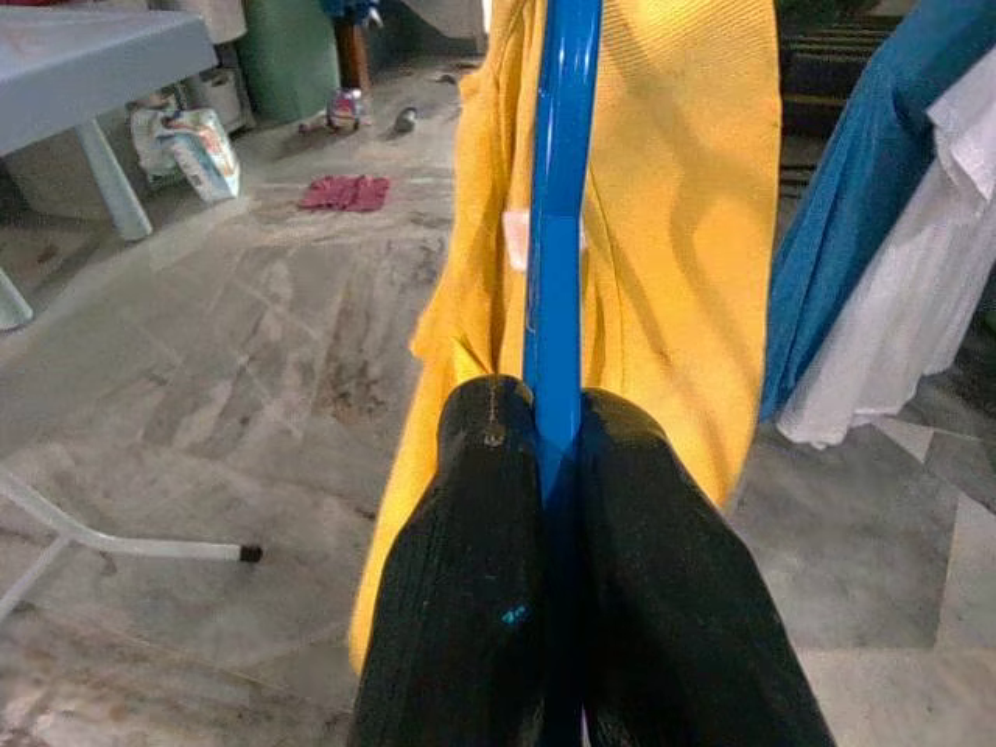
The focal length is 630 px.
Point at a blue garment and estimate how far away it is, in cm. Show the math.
Location: (880, 151)
Edges: (816, 175), (895, 218)
Apparent size = sqrt((895 - 816)**2 + (218 - 175)**2) = 90 px
Actual size ~ 11.3 cm
Depth = focal length * actual size / apparent size = 630 * 11.3 / 90 = 79.1 cm
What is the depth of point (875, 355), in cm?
96.0
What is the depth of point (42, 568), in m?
0.855
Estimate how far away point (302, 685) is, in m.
0.800
